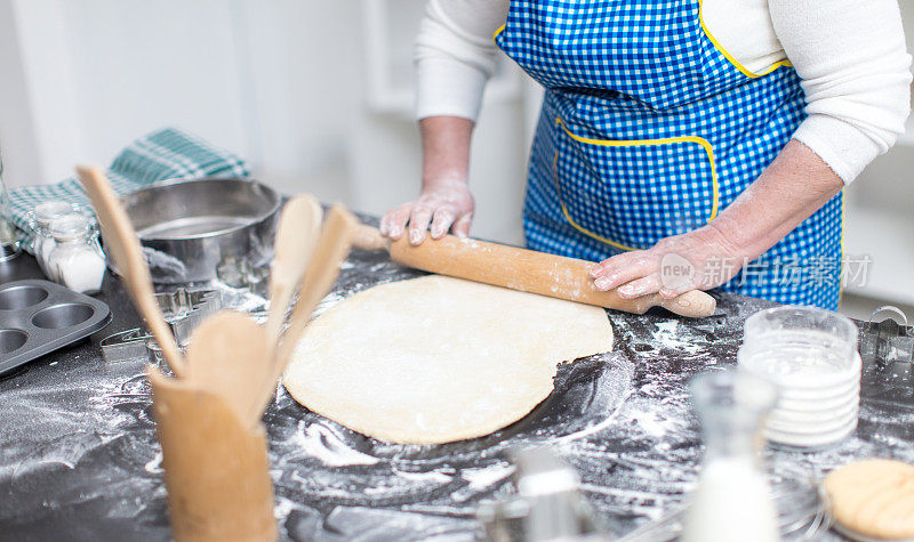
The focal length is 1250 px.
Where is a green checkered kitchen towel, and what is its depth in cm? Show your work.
Location: (135, 171)
Endpoints: (14, 208), (235, 155)
Size in pixels = √((235 - 14)² + (208 - 155)²) = 227 px
Physical size ≈ 32.9 cm
Depth = focal length × physical size / size in pixels = 1250 × 32.9 / 227 = 181.2 cm
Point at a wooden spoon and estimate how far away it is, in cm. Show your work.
Location: (129, 260)
Endpoints: (88, 167), (179, 377)
Size in pixels = √((179 - 88)² + (377 - 167)²) = 229 px
Physical size ≈ 17.9 cm
Depth = focal length × physical size / size in pixels = 1250 × 17.9 / 229 = 97.7 cm
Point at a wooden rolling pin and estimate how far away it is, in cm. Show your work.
Location: (524, 271)
Endpoints: (353, 240), (713, 312)
Size in pixels = √((713 - 353)² + (312 - 240)²) = 367 px
Physical size ≈ 42.7 cm
Depth = focal length × physical size / size in pixels = 1250 × 42.7 / 367 = 145.4 cm
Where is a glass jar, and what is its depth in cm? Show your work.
Location: (806, 373)
Endpoints: (785, 307), (828, 445)
Size in pixels = √((828 - 785)² + (445 - 307)²) = 145 px
Physical size ≈ 13.2 cm
Depth = focal length × physical size / size in pixels = 1250 × 13.2 / 145 = 113.8 cm
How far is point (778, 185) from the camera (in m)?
1.36
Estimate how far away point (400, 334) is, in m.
1.37
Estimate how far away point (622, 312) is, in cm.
139.2
